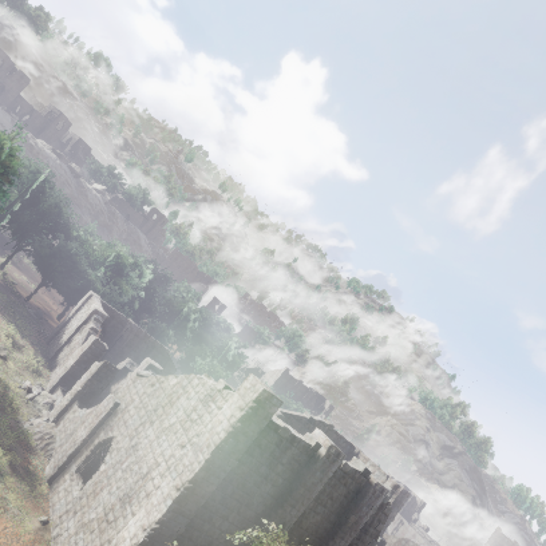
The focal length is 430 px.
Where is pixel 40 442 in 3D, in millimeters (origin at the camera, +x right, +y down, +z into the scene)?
(-14612, 10626, 25452)

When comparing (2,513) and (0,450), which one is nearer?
(2,513)

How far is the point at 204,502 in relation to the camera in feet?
55.4

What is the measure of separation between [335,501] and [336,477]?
4.76 feet

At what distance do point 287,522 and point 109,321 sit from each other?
30.0 m

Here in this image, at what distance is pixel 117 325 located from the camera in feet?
142

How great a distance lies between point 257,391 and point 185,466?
4.29 meters

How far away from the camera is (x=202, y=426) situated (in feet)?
60.1

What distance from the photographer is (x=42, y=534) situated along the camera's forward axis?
778 inches

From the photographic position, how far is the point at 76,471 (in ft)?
74.8

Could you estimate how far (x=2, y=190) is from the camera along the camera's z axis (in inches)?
1229

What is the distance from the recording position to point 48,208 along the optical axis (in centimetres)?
4640

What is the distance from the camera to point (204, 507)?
57.2 feet

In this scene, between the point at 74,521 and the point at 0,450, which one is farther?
the point at 0,450

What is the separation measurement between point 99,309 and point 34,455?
15.5 metres

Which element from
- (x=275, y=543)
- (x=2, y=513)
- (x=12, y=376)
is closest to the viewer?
(x=275, y=543)

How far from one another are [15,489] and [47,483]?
2400mm

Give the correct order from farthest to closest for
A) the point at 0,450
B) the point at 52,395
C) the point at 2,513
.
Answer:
the point at 52,395
the point at 0,450
the point at 2,513

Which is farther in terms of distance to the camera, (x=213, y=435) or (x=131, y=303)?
(x=131, y=303)

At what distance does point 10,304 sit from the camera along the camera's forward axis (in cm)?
4053

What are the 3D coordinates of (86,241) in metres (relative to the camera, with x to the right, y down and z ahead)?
(-23.03, -3.75, 50.81)

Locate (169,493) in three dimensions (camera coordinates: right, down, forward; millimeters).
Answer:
(-4219, 8833, 16616)

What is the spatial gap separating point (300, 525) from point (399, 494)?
13344mm
